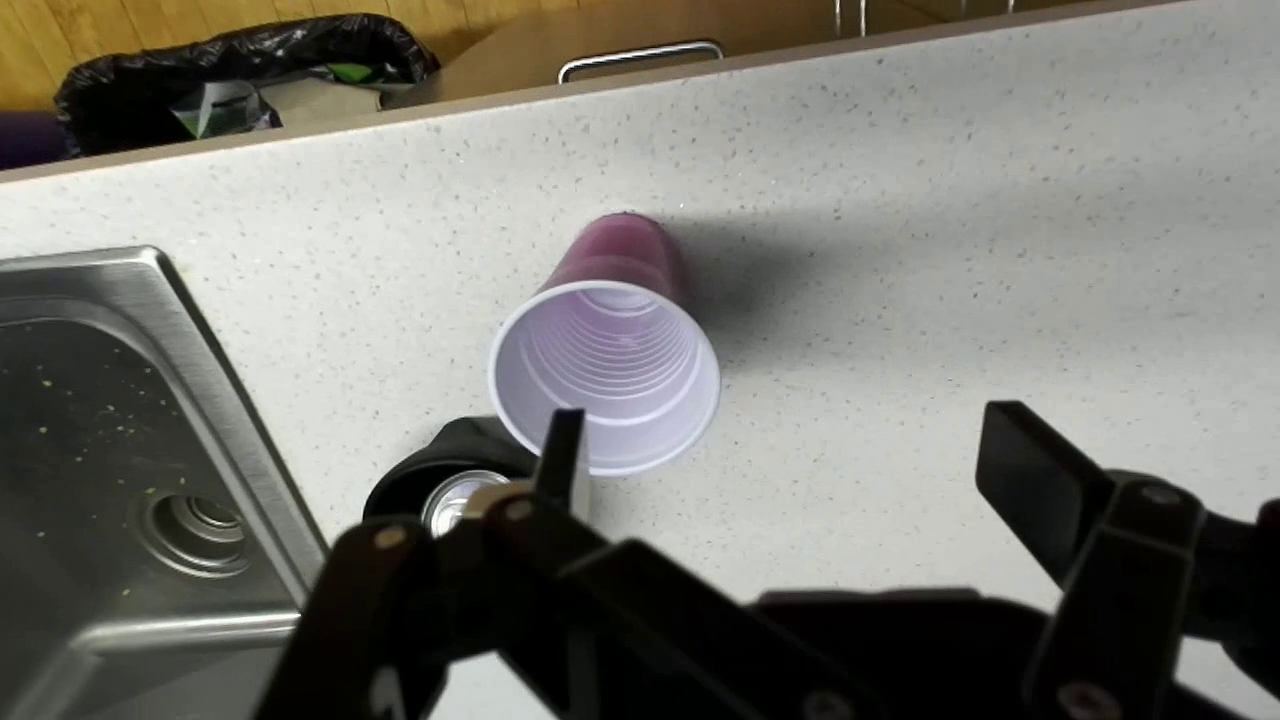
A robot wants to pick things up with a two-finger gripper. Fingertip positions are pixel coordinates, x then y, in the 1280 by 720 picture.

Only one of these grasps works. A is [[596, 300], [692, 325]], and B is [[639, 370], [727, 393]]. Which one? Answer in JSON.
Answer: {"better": "B", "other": "too_narrow"}

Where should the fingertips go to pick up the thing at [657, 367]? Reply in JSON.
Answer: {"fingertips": [[525, 244], [554, 422]]}

